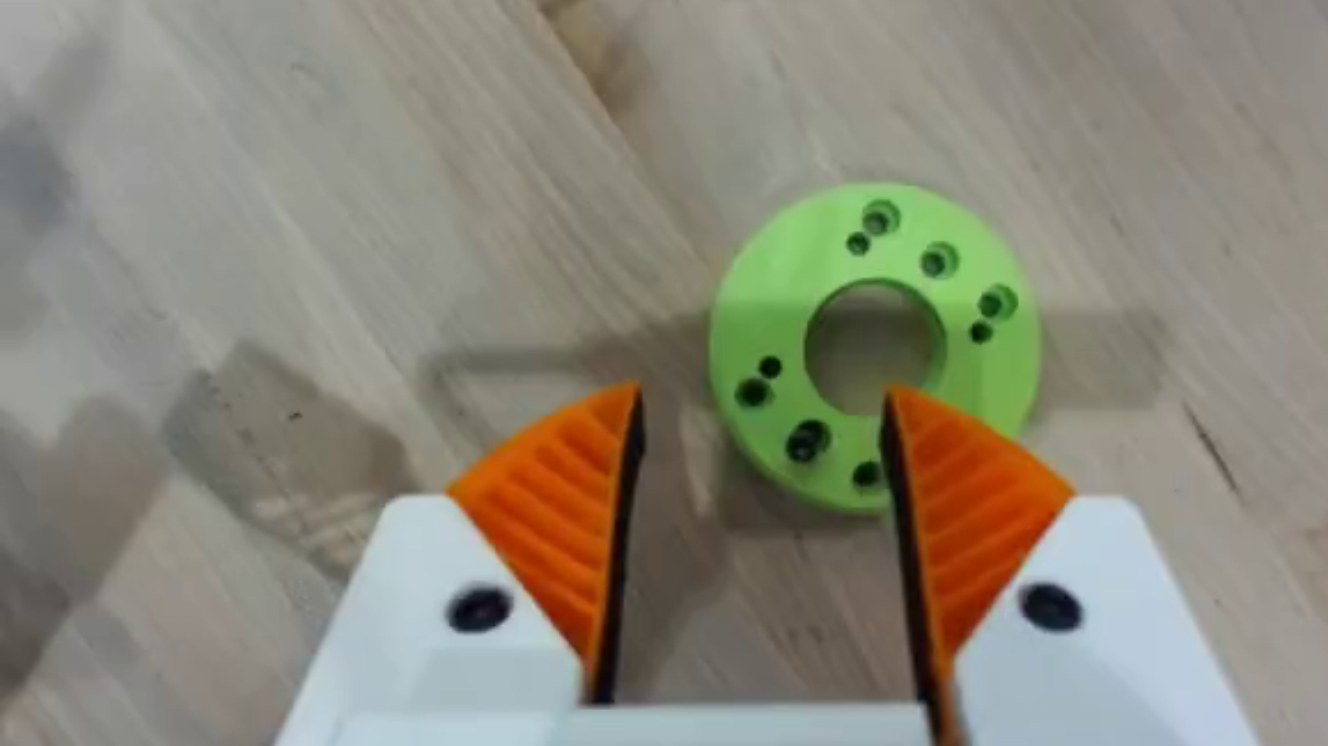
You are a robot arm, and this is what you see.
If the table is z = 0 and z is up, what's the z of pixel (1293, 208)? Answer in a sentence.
Its height is 0mm.
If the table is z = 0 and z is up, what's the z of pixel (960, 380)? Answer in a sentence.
Its height is 20mm.
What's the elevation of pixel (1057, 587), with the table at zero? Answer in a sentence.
Its height is 122mm.
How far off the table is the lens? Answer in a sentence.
It's 242mm up.
